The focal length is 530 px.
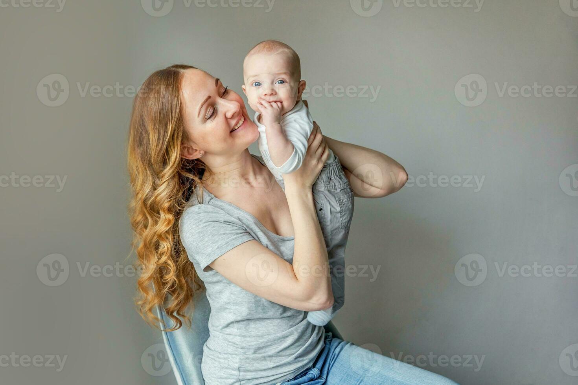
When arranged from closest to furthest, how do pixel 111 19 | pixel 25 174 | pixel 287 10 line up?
pixel 25 174 < pixel 111 19 < pixel 287 10

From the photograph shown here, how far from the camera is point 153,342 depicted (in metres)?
2.07

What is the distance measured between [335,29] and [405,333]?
5.10ft

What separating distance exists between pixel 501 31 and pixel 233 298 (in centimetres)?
192

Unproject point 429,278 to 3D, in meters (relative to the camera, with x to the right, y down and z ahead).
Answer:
(0.71, 0.43, 2.69)

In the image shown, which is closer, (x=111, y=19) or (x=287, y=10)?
(x=111, y=19)

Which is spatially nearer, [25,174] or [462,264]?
[25,174]

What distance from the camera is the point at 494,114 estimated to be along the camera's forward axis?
103 inches

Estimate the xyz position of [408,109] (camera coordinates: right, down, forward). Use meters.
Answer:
(0.58, -0.40, 2.58)

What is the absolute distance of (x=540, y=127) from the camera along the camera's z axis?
263 centimetres

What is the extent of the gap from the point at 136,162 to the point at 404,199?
1484 millimetres

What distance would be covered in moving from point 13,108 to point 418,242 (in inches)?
75.3

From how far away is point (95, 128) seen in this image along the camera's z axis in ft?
6.14

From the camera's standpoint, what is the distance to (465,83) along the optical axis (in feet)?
8.44

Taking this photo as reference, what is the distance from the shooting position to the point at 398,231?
2662 mm

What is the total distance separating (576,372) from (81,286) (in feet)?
7.90

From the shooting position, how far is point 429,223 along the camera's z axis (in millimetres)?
2658

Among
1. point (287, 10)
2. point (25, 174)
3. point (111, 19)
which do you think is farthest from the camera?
point (287, 10)

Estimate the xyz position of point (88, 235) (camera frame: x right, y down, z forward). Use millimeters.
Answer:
(-679, 146, 1806)

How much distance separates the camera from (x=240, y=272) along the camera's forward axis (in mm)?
1386

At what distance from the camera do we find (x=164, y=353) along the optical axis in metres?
2.05

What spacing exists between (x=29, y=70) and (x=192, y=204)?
0.62m
